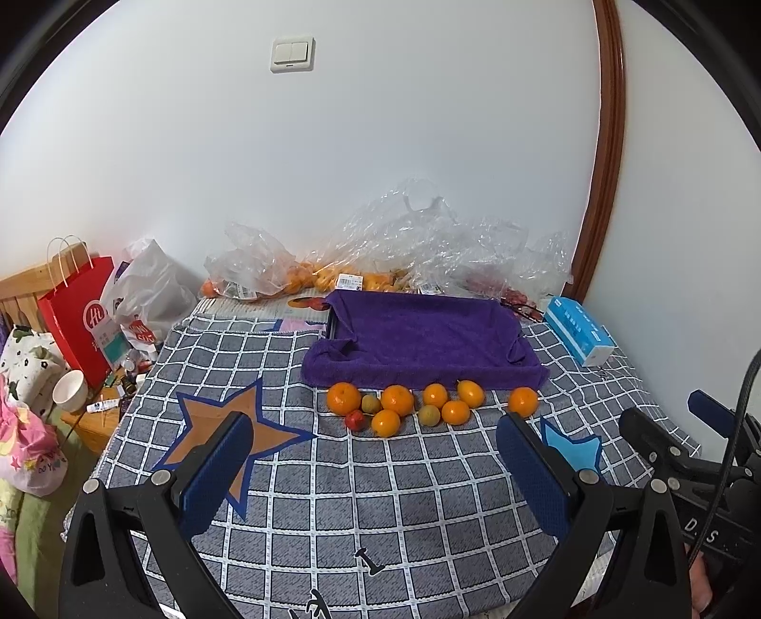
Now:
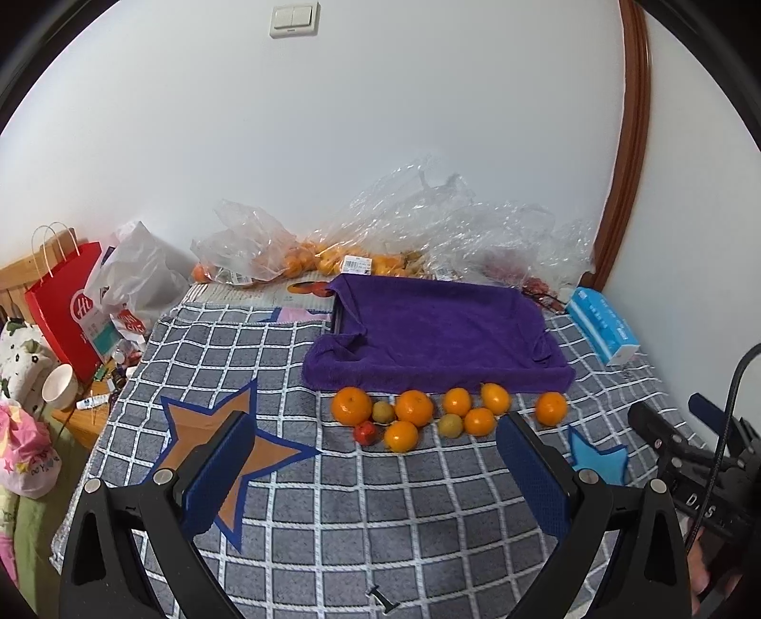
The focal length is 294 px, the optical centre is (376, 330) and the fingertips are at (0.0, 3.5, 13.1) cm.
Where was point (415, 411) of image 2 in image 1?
[398, 402]
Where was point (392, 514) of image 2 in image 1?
[377, 487]
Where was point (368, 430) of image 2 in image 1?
[357, 417]
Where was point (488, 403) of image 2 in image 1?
[464, 397]
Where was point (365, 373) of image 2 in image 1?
[355, 370]
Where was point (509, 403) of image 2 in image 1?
[484, 398]
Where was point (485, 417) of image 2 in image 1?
[460, 409]
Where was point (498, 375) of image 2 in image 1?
[473, 372]
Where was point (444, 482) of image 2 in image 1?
[424, 461]
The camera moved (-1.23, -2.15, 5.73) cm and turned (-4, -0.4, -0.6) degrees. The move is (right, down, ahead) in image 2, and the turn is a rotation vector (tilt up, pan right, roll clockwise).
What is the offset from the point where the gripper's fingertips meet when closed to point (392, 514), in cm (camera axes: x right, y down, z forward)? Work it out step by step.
Same point in image 1: (377, 487)
Lens distortion: too large to triangulate
Depth ≈ 21.8 cm
Right of the camera ≈ 1.4 cm
Down from the camera ≈ 15.9 cm
Offset = (right, down, depth) - fingertips = (1.4, 15.9, 21.8) - (0.0, 3.5, 13.1) = (1.4, 12.4, 8.7) cm
Between the fingers? no
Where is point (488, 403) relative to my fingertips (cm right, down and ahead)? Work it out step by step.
Same point in image 1: (464, 397)
Lens distortion: too large to triangulate
Depth ≈ 31.5 cm
Right of the camera ≈ 13.0 cm
Down from the camera ≈ 8.4 cm
Offset = (right, down, depth) - fingertips = (13.0, 8.4, 31.5) - (0.0, 3.5, 13.1) = (13.0, 4.9, 18.4) cm
Between the fingers? no
